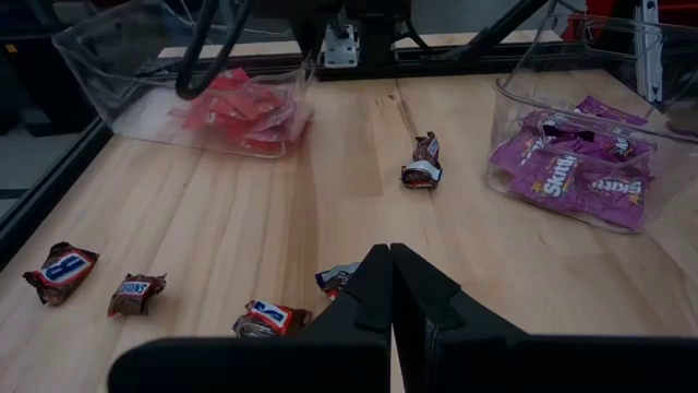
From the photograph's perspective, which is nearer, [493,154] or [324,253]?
[324,253]

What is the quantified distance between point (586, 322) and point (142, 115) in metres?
0.555

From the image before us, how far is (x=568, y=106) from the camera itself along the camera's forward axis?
47.6 centimetres

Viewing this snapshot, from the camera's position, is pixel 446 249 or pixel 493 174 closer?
pixel 446 249

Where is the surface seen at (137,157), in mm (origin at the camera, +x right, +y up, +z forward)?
(-256, 50, 420)

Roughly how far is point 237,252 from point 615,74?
600mm

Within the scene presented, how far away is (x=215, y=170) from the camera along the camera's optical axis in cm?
39.6

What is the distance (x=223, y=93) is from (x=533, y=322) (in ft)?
1.424

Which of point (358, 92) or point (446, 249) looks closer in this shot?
point (446, 249)

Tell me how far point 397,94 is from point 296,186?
23.4 centimetres

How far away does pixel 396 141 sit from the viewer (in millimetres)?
426

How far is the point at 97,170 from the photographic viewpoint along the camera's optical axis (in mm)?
403

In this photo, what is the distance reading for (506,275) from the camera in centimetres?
28.4

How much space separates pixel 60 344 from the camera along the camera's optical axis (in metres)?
0.253

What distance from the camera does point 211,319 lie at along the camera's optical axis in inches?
10.43

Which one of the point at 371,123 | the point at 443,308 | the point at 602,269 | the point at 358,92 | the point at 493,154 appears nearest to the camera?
the point at 443,308

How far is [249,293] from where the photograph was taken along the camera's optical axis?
28.1cm

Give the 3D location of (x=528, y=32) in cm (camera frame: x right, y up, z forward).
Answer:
(32.0, 30.2, 63.2)

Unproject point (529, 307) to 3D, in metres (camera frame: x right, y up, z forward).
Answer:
(0.134, -0.081, 0.263)

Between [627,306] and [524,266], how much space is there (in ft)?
0.245

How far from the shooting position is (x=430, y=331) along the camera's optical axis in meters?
0.062

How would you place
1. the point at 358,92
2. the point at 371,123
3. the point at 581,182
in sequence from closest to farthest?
the point at 581,182, the point at 371,123, the point at 358,92

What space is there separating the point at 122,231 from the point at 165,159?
0.113 meters
